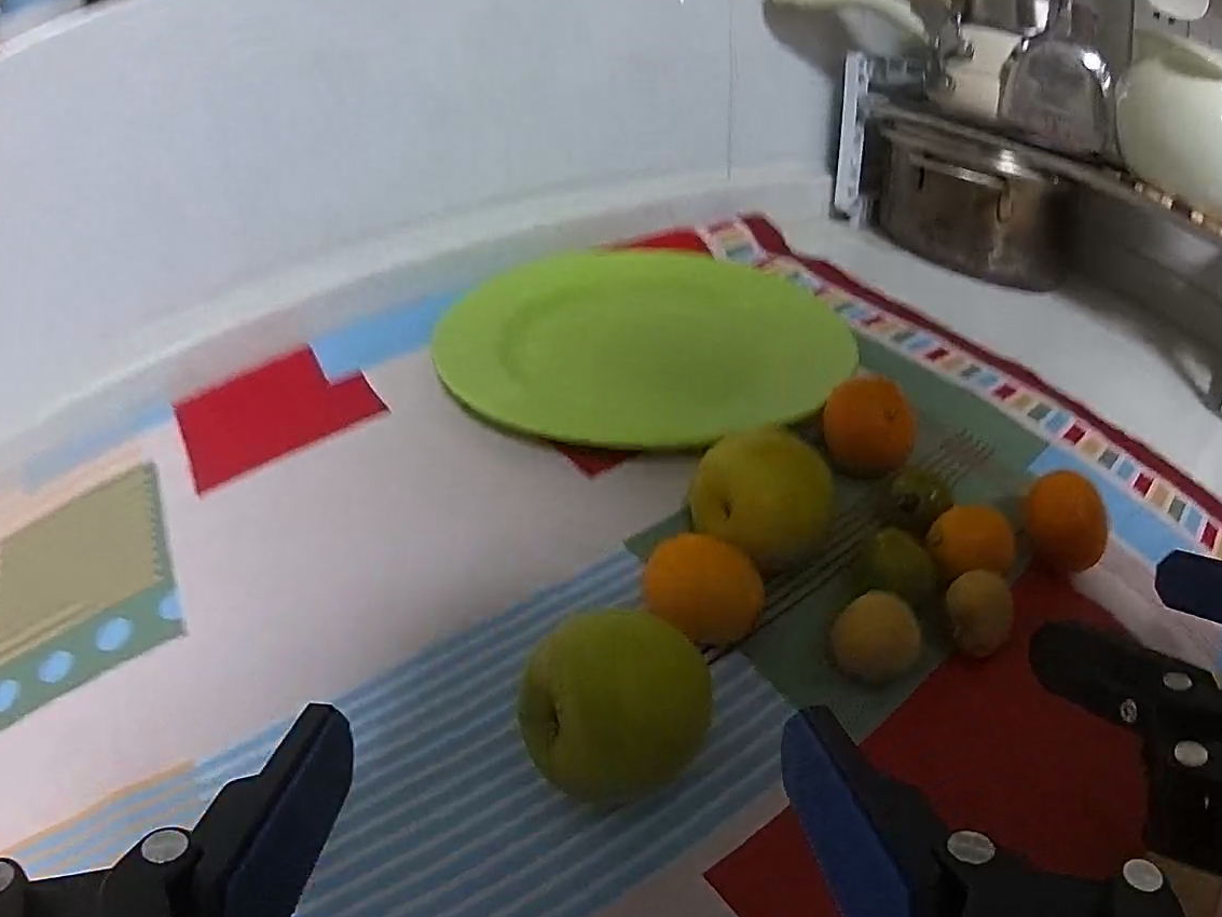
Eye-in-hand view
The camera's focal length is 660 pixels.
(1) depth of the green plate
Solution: 0.343 meters
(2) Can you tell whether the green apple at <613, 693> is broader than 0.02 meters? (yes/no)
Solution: yes
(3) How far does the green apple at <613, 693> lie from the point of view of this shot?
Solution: 0.145 meters
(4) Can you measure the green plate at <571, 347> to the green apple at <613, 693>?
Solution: 0.240 meters
